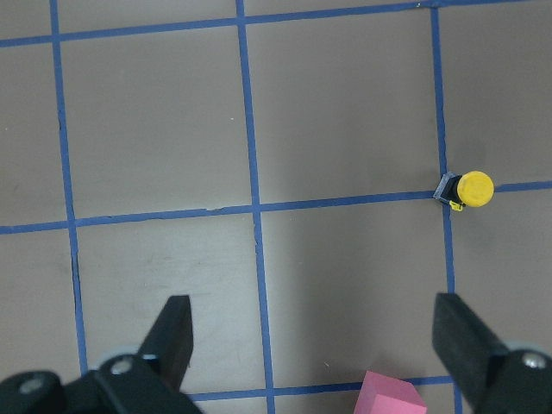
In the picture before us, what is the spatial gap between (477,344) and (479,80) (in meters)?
0.477

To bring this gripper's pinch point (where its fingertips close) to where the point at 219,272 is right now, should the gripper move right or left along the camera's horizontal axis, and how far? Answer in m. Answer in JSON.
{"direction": "left", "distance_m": 0.092}

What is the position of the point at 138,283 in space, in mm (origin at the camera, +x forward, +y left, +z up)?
(518, 186, -100)

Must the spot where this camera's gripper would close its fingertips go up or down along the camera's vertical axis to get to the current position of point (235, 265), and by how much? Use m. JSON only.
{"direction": "down", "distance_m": 0.038}

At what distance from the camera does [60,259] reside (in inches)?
20.42

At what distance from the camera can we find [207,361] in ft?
1.703

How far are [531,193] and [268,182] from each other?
331 mm

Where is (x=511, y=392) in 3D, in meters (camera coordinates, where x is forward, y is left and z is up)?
(0.085, -0.048, -0.040)

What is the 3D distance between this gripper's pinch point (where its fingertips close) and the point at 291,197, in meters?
0.355

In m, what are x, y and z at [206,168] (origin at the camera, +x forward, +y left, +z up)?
(0.512, 0.097, 0.047)

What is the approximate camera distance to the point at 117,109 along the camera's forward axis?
0.512 meters

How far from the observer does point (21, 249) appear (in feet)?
1.704

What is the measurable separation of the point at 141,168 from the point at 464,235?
0.418m

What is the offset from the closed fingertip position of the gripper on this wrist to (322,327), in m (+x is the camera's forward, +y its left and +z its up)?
(0.356, -0.038, -0.117)

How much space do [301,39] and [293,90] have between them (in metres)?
0.064

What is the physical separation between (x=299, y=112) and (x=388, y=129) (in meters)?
0.113

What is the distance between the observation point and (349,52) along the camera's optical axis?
1.652 ft

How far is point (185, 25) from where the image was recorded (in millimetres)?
507

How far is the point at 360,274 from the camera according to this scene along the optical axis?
0.512 m

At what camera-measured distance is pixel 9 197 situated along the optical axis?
1.698ft

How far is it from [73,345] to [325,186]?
15.14 inches

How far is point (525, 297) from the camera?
20.02 inches
